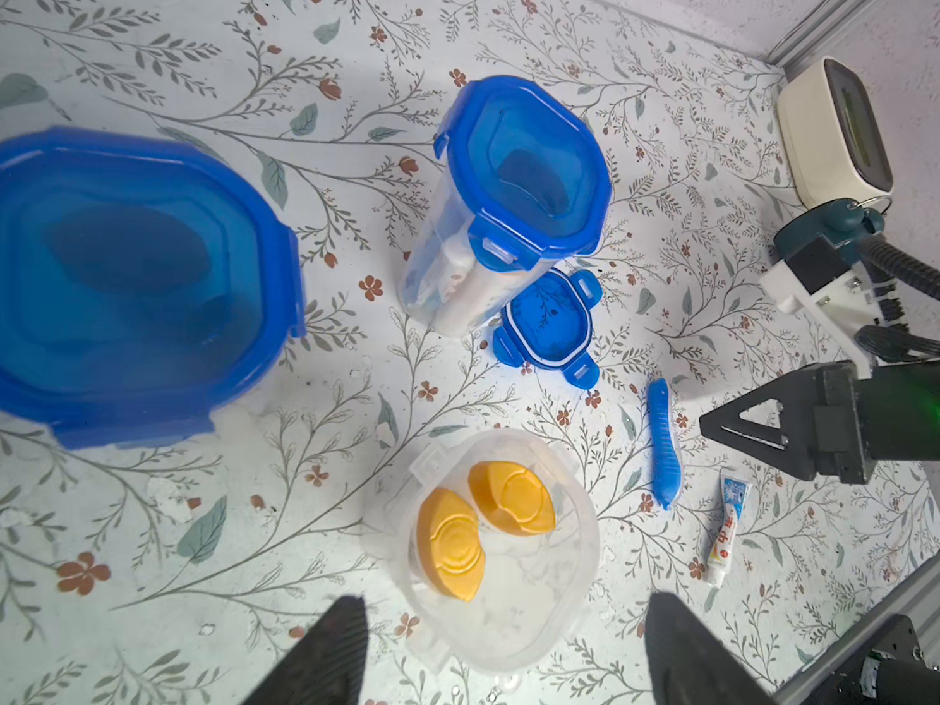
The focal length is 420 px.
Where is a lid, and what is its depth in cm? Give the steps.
Position in the image: (524, 156)
Edge pixels: (488, 78), (560, 258)
Size in the image = sqrt((560 - 488)**2 + (258 - 78)**2) = 194 px
True size ~ 8.6 cm
Depth = focal length * true size / size in the image = 420 * 8.6 / 194 = 18.6 cm
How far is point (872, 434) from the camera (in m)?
0.261
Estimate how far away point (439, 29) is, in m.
0.373
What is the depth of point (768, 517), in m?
0.424
